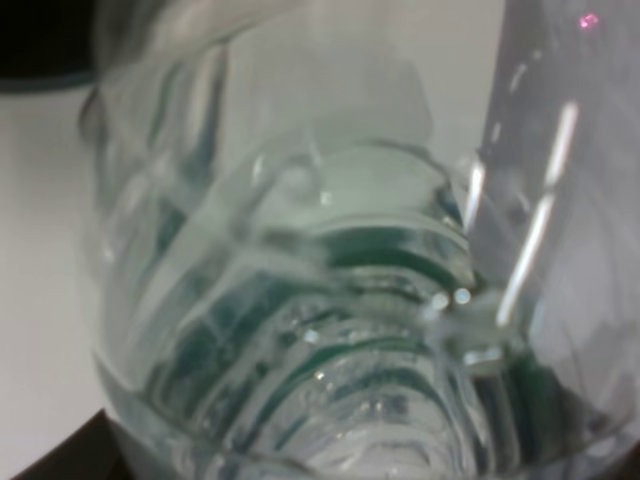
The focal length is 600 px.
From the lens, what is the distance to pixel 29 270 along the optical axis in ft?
0.611

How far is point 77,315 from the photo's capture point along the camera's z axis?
0.631ft
